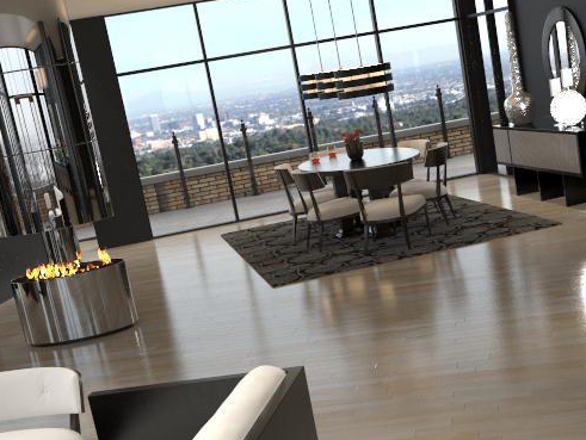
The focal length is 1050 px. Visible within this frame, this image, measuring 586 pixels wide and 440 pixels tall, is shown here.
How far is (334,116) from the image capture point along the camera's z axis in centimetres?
1373

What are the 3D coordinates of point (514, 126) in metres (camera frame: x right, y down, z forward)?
(2.42, -1.01, 11.45)

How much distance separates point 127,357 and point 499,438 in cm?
357

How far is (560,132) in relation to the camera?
10217mm

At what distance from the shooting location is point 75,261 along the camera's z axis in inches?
342

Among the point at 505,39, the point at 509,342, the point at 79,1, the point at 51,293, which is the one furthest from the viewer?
the point at 505,39

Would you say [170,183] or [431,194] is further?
[170,183]

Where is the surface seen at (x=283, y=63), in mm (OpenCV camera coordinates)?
(-104, -1947, 13555)

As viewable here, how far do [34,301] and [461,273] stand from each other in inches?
131

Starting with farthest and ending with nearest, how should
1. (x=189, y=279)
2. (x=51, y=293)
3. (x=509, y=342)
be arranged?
(x=189, y=279) > (x=51, y=293) > (x=509, y=342)

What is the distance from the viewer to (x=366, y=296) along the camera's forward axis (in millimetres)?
8068

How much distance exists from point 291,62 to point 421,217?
131 inches

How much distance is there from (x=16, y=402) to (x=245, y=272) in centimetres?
529

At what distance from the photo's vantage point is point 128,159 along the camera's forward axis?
13253 millimetres

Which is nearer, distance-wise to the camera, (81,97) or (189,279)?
(81,97)

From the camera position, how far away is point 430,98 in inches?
548

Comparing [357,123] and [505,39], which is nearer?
[505,39]

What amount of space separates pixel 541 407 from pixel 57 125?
4593mm

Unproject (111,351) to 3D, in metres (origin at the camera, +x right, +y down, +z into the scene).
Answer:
(-1.33, 0.97, 7.83)

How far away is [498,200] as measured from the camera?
455 inches

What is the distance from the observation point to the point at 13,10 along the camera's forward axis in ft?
26.2

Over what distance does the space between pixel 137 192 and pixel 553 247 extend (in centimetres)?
624

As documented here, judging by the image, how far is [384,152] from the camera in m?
11.2
